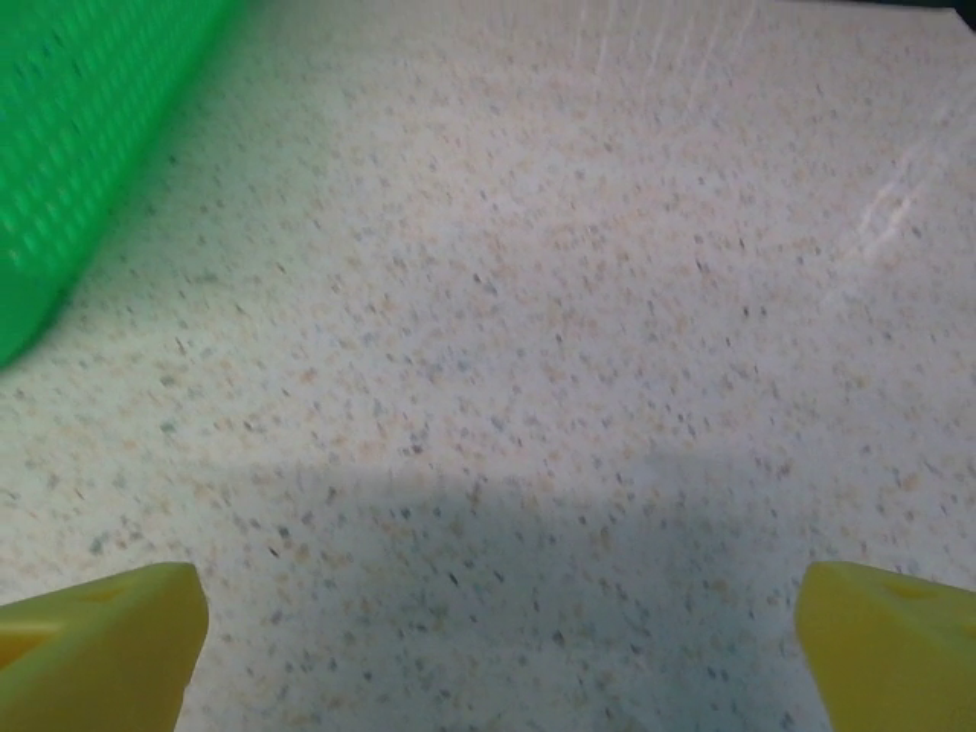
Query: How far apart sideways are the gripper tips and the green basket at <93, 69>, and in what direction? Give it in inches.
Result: 5.1 inches left.
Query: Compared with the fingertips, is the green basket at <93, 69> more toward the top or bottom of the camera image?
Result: Top.
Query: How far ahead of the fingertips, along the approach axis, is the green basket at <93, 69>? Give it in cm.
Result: About 14.7 centimetres.
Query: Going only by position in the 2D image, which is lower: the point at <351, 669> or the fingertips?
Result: The point at <351, 669>.
